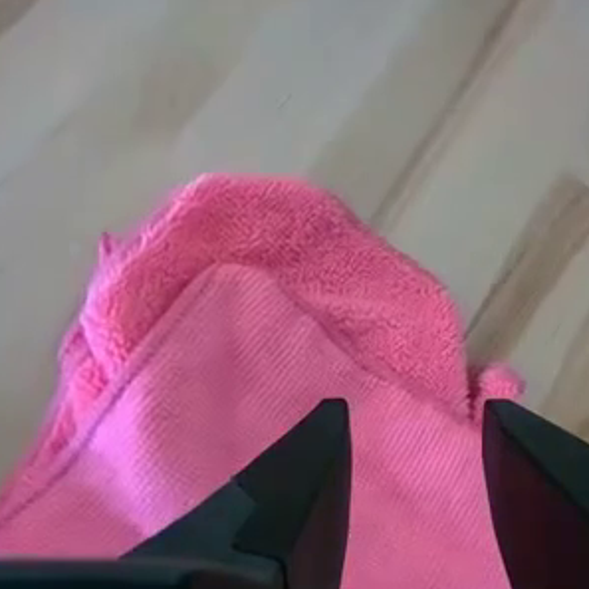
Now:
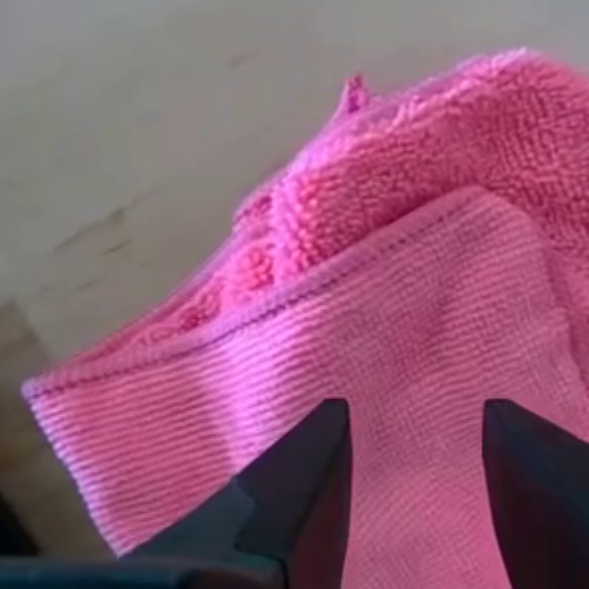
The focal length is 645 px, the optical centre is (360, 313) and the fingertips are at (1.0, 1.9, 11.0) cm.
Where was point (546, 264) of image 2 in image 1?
[282, 290]
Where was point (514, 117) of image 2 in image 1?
[218, 215]
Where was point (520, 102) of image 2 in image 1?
[217, 204]
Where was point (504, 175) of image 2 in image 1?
[229, 252]
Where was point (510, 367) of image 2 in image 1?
[294, 363]
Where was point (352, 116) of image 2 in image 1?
[111, 254]
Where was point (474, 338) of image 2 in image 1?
[262, 355]
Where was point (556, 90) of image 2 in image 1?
[234, 189]
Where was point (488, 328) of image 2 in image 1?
[268, 345]
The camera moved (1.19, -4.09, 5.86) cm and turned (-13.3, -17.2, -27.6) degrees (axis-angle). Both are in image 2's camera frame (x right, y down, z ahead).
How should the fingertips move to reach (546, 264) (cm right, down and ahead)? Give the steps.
Match in image 1: (282, 290)
Lens distortion: small
With the camera's turn undone = (282, 290) rotated by (13.3, 17.2, 27.6) degrees = (529, 151)
Disparity in y = 151 - 264 = -113 px
Pixels from centre = 151 - 313 = -162 px
Depth = (focal length × move down - pixels from centre × move ahead) / disparity = (645 × (-4.09) - (-162) × 5.86) / (-113) = (-2638.05 - (-949.32)) / (-113) = -1688.73 / (-113) = 14.9 cm
Right of the camera = (x - centre x) × depth / focal length = (546 - 360) × 14.9 / 645 = 4.3 cm
Down from the camera = (y - centre y) × depth / focal length = (264 - 313) × 14.9 / 645 = -1.1 cm
From the fingertips = (right, down, depth) - fingertips = (4.3, -1.1, 14.9) - (1.0, 1.9, 11.0) = (3.3, -3.0, 3.9) cm
Between the fingers? no
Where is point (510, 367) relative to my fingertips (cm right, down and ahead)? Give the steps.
Match in image 1: (294, 363)
Lens distortion: small
With the camera's turn undone = (294, 363) rotated by (13.3, 17.2, 27.6) degrees = (504, 227)
Disparity in y = 227 - 367 = -140 px
Pixels from centre = 227 - 313 = -86 px
Depth = (focal length × move down - pixels from centre × move ahead) / disparity = (645 × (-4.09) - (-86) × 5.86) / (-140) = (-2638.05 - (-503.96)) / (-140) = -2134.09 / (-140) = 15.2 cm
Right of the camera = (x - centre x) × depth / focal length = (510 - 360) × 15.2 / 645 = 3.5 cm
Down from the camera = (y - centre y) × depth / focal length = (367 - 313) × 15.2 / 645 = 1.3 cm
From the fingertips = (right, down, depth) - fingertips = (3.5, 1.3, 15.2) - (1.0, 1.9, 11.0) = (2.5, -0.6, 4.2) cm
Between the fingers? no
